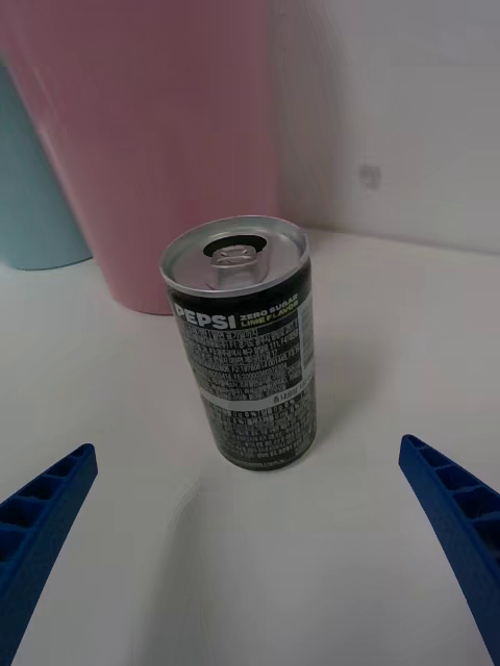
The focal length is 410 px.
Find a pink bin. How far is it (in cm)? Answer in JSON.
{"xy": [143, 126], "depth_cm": 21.4}
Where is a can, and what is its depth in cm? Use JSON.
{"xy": [242, 308], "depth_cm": 13.1}
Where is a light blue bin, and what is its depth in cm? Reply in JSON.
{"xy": [35, 221], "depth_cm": 33.7}
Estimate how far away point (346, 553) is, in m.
0.159
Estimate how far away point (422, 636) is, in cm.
13.6
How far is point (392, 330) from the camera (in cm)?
25.1
